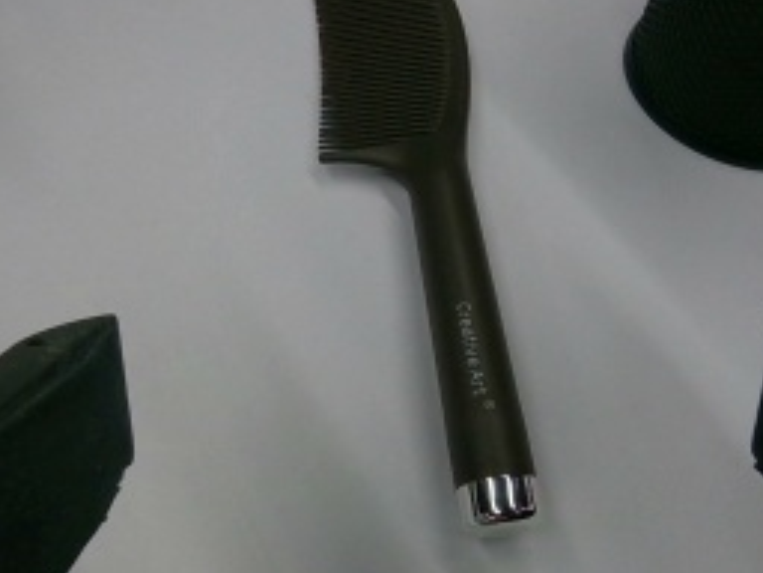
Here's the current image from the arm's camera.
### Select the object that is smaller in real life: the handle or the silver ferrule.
silver ferrule

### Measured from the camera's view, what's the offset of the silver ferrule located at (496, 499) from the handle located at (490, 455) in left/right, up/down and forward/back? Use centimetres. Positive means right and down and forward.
[0.1, 0.9, -0.4]

